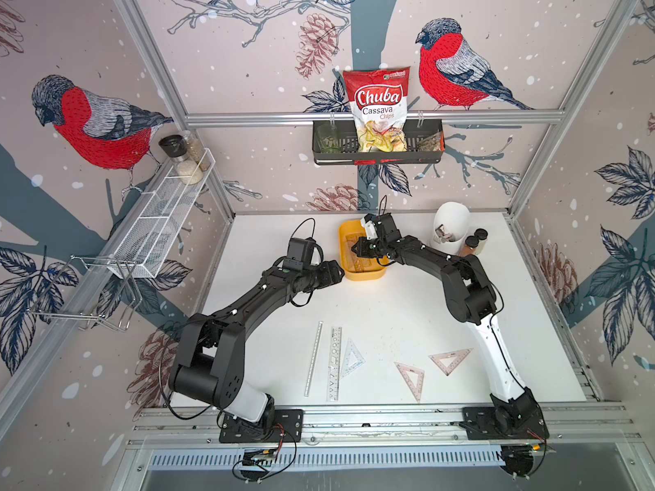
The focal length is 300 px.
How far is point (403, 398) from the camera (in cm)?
79.0
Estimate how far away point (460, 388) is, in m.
0.807
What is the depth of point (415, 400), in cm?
78.8
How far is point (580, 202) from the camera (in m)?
0.907
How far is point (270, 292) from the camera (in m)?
0.588
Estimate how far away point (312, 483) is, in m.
0.677
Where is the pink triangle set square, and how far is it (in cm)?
(416, 388), 80.2 cm
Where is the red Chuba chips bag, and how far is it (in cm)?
(378, 97), 81.7 cm
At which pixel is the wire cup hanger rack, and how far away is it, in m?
(103, 292), 0.674 m
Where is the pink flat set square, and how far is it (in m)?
(459, 355), 0.858 m
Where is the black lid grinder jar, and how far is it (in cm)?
(175, 146), 78.4 cm
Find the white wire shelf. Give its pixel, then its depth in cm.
(163, 216), 79.0 cm
